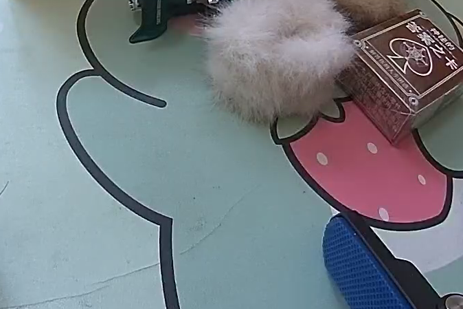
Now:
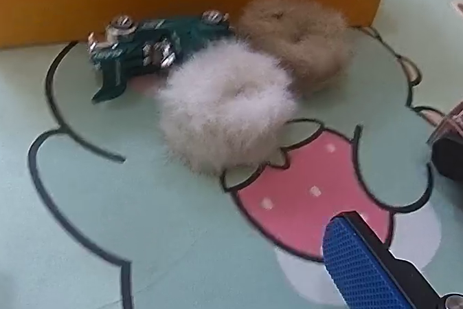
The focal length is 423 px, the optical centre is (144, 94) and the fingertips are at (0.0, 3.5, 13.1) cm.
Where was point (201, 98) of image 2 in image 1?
[254, 36]
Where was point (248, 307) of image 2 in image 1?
[301, 274]
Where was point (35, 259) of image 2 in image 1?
[62, 215]
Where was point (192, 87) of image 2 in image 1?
[243, 25]
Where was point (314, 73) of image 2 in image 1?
[371, 19]
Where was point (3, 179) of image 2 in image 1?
[28, 124]
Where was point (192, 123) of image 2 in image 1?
[244, 62]
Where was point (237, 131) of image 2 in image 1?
[293, 74]
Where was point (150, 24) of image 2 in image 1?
out of view
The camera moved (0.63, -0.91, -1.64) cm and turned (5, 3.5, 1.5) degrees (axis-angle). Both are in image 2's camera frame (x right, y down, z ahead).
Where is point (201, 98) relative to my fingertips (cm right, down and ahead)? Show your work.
In image 1: (254, 36)
Lens distortion: small
With the camera's turn undone = (254, 36) rotated by (-5, -3.5, -1.5) degrees = (225, 71)
Parallax in y = 71 - 98 = -27 px
Pixels from centre = 71 - 94 = -23 px
Depth = (focal length × move down - pixels from centre × move ahead) / parallax = (423 × (-0.91) - (-23) × (-1.64)) / (-27) = (-384.93 - 37.72) / (-27) = -422.65 / (-27) = 15.7 cm
Right of the camera = (x - centre x) × depth / focal length = (201 - 144) × 15.7 / 423 = 2.1 cm
Down from the camera = (y - centre y) × depth / focal length = (98 - 94) × 15.7 / 423 = 0.1 cm
Offset = (right, down, depth) - fingertips = (2.1, 0.1, 15.7) - (0.0, 3.5, 13.1) = (2.1, -3.4, 2.6) cm
Is that point where the fingertips would close? no
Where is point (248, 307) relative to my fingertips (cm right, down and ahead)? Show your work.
In image 1: (301, 274)
Lens distortion: too large to triangulate
Depth ≈ 12.0 cm
Right of the camera ≈ 3.3 cm
Down from the camera ≈ 6.8 cm
Offset = (right, down, depth) - fingertips = (3.3, 6.8, 12.0) - (0.0, 3.5, 13.1) = (3.3, 3.3, -1.1) cm
Is that point where the fingertips would close? no
